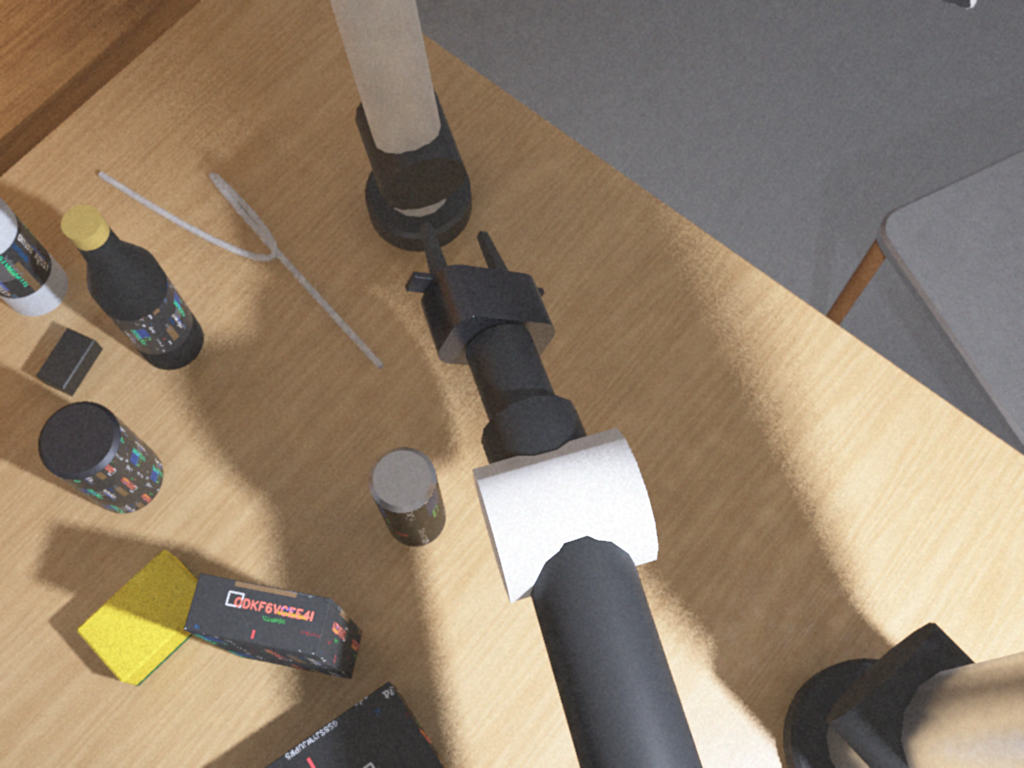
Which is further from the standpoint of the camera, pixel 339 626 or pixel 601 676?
pixel 339 626

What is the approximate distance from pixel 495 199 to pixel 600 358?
0.197 m

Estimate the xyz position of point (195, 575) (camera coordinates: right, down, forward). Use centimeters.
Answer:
(-27.7, 16.8, 95.9)

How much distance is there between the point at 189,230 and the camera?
107.3 cm

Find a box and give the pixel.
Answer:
(274, 625)

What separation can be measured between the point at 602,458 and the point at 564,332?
1.251ft

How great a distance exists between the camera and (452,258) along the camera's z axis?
3.497ft

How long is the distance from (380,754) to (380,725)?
0.022 meters

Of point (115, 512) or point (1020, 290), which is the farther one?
point (1020, 290)

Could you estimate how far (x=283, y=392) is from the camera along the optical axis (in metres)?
1.018

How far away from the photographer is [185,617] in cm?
90.7

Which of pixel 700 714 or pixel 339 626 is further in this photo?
pixel 700 714

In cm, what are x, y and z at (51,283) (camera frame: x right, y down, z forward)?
(-43.0, -9.4, 102.4)

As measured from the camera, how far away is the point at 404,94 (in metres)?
0.861

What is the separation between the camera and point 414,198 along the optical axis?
0.984 meters

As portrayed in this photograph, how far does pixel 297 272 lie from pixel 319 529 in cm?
25.2

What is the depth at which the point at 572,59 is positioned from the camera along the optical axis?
222.0 cm

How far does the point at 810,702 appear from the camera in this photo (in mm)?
886
